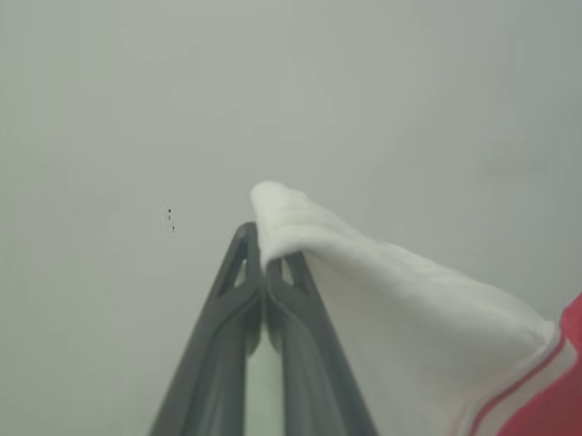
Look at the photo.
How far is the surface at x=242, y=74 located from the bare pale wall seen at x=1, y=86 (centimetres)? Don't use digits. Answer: thirty-two centimetres
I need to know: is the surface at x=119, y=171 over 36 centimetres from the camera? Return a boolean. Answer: true
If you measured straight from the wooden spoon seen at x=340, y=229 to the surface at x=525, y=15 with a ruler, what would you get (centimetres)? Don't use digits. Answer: no wooden spoon in this image
